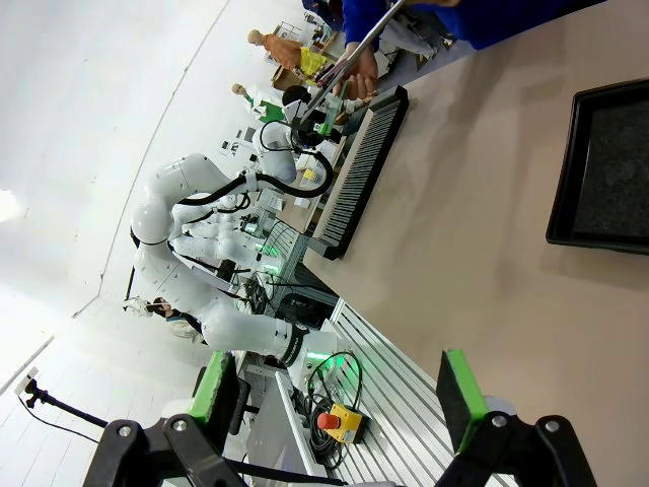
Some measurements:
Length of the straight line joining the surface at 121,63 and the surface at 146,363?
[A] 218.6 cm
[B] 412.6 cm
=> B
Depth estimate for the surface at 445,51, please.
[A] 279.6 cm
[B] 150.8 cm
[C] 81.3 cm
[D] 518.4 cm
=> A
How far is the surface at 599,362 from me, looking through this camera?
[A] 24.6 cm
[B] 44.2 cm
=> A
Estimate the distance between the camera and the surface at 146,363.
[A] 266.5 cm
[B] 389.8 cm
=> B
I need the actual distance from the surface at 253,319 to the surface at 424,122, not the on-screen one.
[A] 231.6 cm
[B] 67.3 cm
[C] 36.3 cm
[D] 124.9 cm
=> B
